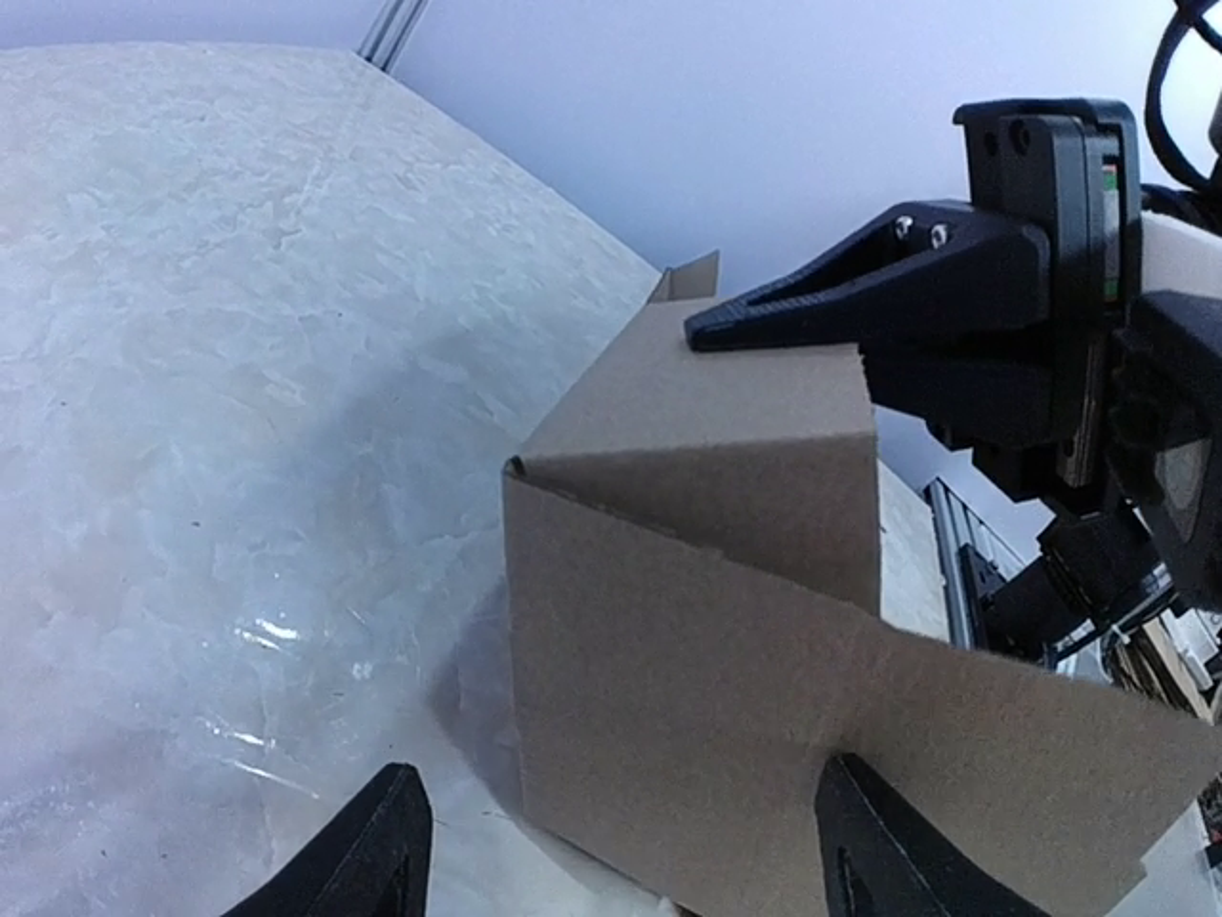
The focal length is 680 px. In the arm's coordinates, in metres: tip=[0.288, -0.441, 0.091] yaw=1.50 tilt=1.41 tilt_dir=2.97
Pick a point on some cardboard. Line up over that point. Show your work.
Cardboard: pixel (707, 650)
Going straight down, the gripper lands at: (439, 901)
Offset right in the picture: about 0.009 m
Offset up in the picture: about 0.023 m
Picture right, in the arm's axes = (cos(yaw), sin(yaw)) = (cos(1.50), sin(1.50)) = (0.071, 0.997)
Picture up, in the arm's axes = (-sin(yaw), cos(yaw)) = (-0.997, 0.071)
Move = offset right * picture right + offset up * picture up = 0.009 * (0.071, 0.997) + 0.023 * (-0.997, 0.071) = (-0.022, 0.011) m
Goal = tip + move = (0.288, -0.441) + (-0.022, 0.011) = (0.266, -0.430) m
Distance to move = sqrt((-0.022)^2 + 0.011^2) = 0.025 m
Lined up already (within 0.02 m)? 0.025 >= 0.02, so no
